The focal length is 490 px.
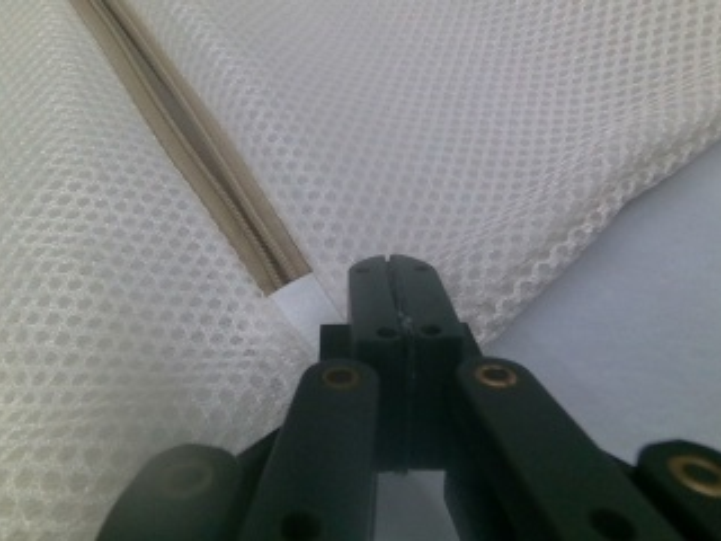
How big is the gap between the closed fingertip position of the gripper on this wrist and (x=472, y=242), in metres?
0.02

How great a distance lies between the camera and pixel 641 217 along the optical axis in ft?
0.41

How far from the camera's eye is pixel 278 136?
5.39 inches

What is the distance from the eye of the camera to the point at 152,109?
0.16 metres

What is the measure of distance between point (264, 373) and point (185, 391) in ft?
0.05

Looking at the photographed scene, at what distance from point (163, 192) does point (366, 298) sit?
72mm

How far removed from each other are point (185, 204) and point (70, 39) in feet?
0.34

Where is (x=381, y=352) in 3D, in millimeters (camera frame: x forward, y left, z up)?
(76, -3, -13)

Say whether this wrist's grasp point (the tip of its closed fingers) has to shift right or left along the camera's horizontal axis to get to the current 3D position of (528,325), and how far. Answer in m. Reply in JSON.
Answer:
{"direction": "right", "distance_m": 0.031}

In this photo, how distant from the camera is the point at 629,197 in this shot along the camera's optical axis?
0.12 metres

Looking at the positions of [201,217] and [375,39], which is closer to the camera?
[201,217]

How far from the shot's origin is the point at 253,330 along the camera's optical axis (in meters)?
0.10

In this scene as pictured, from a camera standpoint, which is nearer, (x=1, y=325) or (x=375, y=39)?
(x=1, y=325)

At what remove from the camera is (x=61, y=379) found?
95 millimetres

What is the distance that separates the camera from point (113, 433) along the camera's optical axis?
0.09 metres

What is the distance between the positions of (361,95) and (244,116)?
0.127 feet

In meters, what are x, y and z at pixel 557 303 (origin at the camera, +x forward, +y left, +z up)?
(0.110, -0.044, -0.007)

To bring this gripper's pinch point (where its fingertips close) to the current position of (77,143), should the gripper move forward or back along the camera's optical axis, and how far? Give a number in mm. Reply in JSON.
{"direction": "forward", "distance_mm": 29}

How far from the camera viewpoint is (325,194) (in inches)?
4.94

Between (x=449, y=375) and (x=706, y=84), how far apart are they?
0.13 metres

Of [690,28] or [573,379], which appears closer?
[573,379]

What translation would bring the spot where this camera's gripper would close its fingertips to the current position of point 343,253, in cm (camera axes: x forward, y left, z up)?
(0.1, 0.9, 1.0)

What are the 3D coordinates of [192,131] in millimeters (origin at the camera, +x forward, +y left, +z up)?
(151, 52, 43)

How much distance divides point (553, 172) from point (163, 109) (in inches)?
4.81

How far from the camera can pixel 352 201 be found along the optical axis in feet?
0.41
